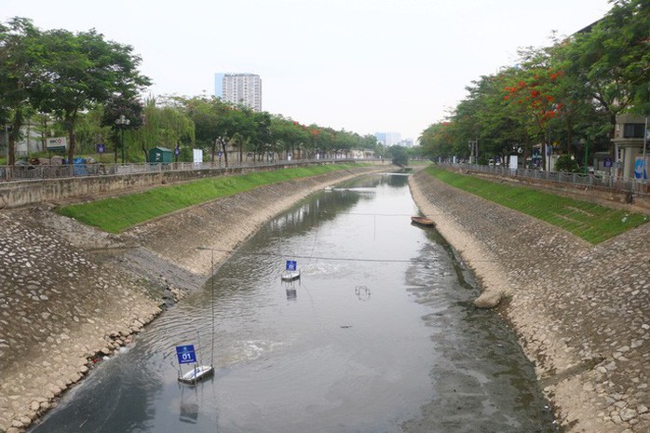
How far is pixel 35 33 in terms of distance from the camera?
120 feet

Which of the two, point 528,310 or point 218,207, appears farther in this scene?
point 218,207

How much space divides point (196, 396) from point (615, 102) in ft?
165

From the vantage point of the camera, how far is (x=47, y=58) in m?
36.5

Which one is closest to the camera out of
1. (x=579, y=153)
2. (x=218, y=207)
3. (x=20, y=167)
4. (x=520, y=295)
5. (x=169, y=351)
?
(x=169, y=351)

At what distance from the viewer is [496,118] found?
62.9 m

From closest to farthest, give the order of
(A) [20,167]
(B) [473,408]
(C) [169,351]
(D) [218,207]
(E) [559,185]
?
(B) [473,408] → (C) [169,351] → (A) [20,167] → (E) [559,185] → (D) [218,207]

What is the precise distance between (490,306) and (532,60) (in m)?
31.3

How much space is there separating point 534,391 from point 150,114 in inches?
2299

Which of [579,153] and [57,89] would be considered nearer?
[57,89]

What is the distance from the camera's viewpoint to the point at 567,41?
1877 inches

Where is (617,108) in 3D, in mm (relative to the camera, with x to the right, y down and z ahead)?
(22796, -8408, 39156)

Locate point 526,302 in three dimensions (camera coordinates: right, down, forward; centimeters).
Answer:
(1036, 440, 2586)

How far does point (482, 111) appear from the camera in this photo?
2965 inches

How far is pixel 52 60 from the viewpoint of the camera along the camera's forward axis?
36.2 metres

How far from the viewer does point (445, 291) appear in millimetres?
31375

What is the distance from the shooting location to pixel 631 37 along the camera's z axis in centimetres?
2673

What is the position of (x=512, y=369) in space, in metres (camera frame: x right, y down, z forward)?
(7.55, 6.15, 20.25)

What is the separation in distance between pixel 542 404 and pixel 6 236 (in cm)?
2524

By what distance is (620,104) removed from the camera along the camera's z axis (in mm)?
39312

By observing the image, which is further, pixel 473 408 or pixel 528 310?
pixel 528 310

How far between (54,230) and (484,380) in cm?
2475

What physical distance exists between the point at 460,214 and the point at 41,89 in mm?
43406
